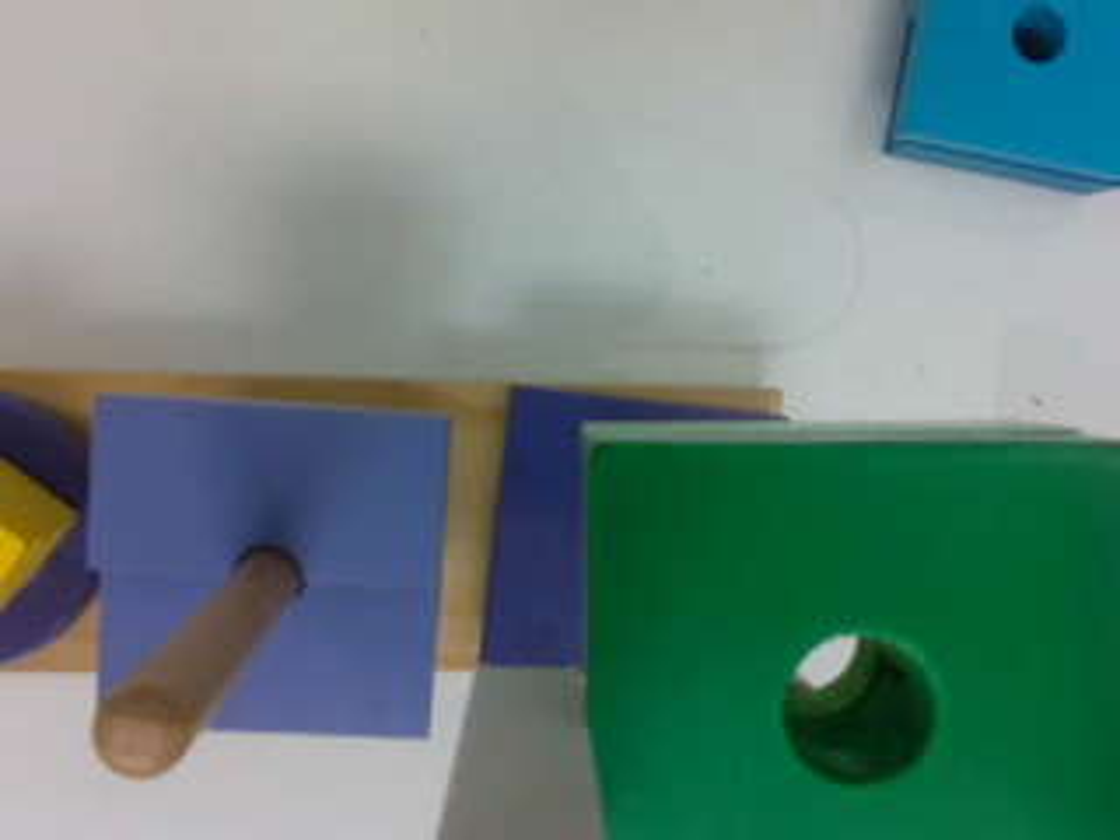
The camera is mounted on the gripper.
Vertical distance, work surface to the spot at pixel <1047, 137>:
23 millimetres
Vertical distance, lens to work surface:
331 millimetres
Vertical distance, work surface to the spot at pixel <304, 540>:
88 millimetres
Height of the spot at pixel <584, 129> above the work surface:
0 millimetres
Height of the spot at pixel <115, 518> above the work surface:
89 millimetres
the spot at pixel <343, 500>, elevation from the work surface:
88 millimetres
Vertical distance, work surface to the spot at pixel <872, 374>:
0 millimetres
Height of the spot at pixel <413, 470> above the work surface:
86 millimetres
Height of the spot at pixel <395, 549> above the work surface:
87 millimetres
